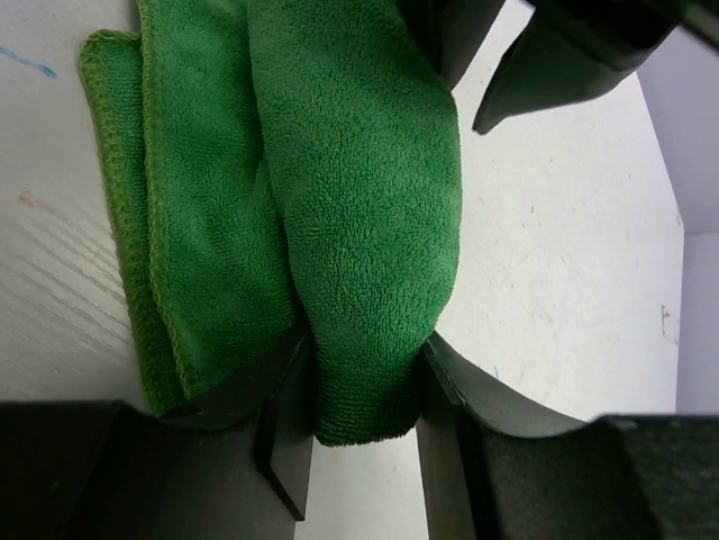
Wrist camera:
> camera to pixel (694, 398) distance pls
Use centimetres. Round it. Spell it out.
sixty-three centimetres
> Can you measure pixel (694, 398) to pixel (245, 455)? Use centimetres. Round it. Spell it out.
seventy-seven centimetres
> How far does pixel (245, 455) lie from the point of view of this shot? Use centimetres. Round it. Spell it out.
six centimetres
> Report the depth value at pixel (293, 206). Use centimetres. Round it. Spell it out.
thirteen centimetres
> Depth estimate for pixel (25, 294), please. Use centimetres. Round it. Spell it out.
eleven centimetres
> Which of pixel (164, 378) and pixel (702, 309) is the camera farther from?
pixel (702, 309)
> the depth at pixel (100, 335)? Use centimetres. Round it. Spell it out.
twelve centimetres
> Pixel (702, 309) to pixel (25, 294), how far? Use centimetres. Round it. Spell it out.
eighty-seven centimetres
